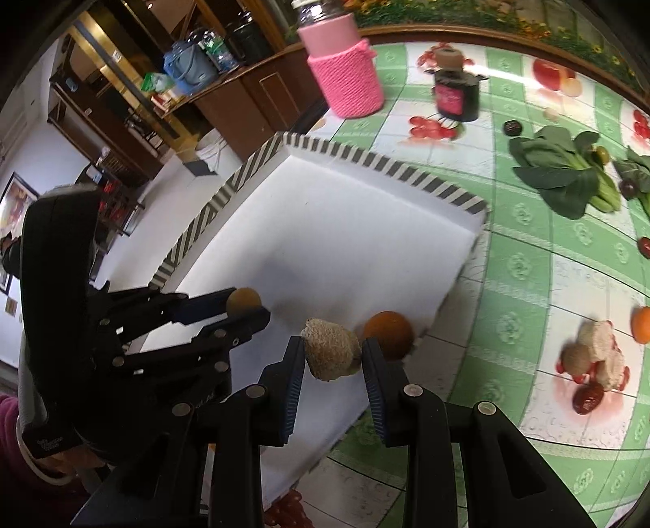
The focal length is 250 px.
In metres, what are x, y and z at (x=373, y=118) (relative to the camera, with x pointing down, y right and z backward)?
(-0.210, 0.054, -0.274)

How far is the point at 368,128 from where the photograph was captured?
0.268 meters

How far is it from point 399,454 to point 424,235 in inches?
6.32

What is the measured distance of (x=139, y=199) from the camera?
2481mm

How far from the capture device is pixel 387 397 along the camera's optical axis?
76mm

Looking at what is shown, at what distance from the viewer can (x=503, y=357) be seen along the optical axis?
13.3cm

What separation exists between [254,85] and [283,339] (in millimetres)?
1290

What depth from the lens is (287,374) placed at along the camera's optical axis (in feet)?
0.288

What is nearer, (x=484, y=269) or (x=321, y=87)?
(x=484, y=269)

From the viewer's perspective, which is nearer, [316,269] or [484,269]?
[484,269]

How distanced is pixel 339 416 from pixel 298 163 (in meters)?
0.248

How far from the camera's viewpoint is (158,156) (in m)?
2.855

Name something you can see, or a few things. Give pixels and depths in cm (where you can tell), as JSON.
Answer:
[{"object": "pink knitted sleeve", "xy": [345, 85], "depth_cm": 23.5}, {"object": "dark jar", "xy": [455, 96], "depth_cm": 19.8}, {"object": "green-and-white fruit-printed cloth", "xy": [528, 284], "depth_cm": 14.3}, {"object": "dark red fruit", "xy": [589, 400]}]

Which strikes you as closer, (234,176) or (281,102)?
(234,176)

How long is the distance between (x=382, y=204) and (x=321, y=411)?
0.560 feet

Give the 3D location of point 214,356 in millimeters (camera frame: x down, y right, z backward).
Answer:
(40, -61, -116)

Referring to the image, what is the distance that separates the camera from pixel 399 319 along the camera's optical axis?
142 mm

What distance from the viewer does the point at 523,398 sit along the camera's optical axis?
0.116m
